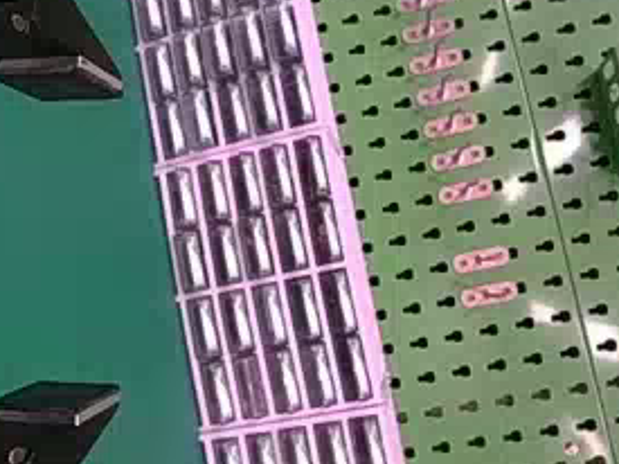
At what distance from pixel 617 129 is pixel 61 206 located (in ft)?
2.18

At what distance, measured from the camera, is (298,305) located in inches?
22.56

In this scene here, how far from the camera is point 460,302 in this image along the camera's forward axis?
67.8 cm

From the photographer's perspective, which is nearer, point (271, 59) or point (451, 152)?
point (271, 59)

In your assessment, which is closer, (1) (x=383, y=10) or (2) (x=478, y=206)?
(2) (x=478, y=206)

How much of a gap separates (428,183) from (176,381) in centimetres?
42.9

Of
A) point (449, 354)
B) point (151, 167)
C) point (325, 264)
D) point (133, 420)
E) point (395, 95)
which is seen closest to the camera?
point (133, 420)

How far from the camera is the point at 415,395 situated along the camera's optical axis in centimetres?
68.2

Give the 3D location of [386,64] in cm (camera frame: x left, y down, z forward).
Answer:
(-11.7, -25.3, 73.2)

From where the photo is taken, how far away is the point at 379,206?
0.72 meters

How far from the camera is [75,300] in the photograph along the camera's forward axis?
0.45 metres

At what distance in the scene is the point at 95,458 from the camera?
42.0 cm

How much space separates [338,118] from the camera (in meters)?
0.74

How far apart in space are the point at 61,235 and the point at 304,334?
10.77 inches

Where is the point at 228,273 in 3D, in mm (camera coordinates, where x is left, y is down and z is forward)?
(96, 51, 594)

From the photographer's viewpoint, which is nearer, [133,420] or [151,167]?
[133,420]

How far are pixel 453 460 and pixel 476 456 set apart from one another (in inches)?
1.26

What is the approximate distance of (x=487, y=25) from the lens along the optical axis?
0.70 m

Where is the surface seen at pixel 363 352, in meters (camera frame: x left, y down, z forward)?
(-0.062, 0.137, 0.548)

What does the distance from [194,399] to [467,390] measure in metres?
0.37

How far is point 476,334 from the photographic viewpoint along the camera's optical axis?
67.0 cm

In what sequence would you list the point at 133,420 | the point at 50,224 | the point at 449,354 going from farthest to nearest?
the point at 449,354 → the point at 133,420 → the point at 50,224

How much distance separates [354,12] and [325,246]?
40.1 cm
